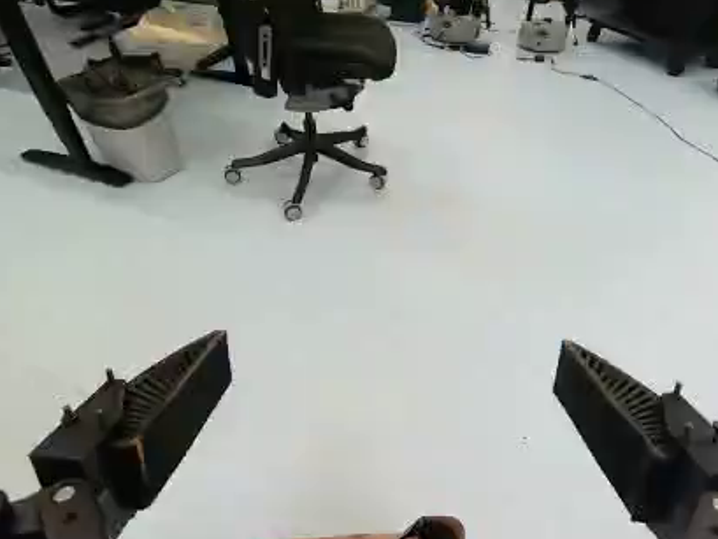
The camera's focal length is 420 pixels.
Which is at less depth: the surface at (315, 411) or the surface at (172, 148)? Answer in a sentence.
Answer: For the surface at (315, 411) versus the surface at (172, 148), closer to the camera is the surface at (315, 411).
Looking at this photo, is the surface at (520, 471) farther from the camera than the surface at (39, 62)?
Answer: nope
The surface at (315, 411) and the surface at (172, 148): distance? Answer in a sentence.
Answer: Between the surface at (315, 411) and the surface at (172, 148), the distance is 140.3 centimeters.
